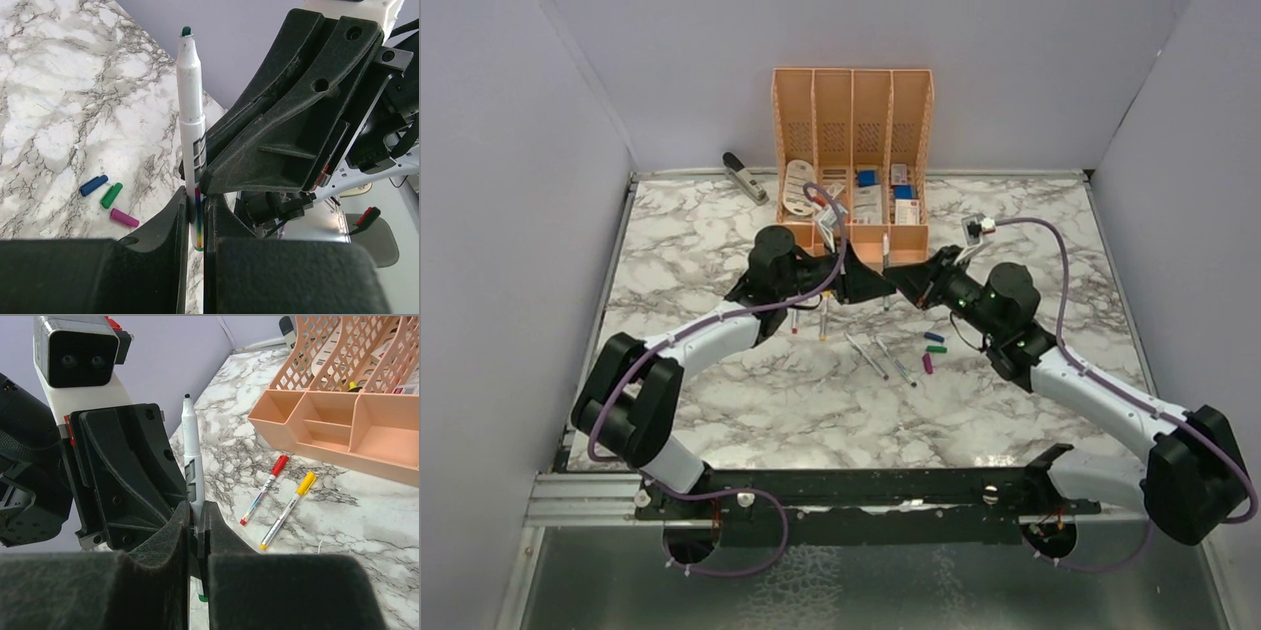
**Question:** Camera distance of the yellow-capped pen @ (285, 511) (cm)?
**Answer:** 39.0 centimeters

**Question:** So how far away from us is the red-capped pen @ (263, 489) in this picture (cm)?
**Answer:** 43.7 centimeters

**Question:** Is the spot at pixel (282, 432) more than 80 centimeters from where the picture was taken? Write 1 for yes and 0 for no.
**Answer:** 0

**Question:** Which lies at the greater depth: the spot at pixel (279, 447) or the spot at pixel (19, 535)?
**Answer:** the spot at pixel (279, 447)

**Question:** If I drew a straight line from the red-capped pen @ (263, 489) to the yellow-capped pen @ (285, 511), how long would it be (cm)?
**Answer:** 6.1 centimeters

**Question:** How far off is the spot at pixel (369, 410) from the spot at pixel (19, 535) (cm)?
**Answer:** 43.1 centimeters

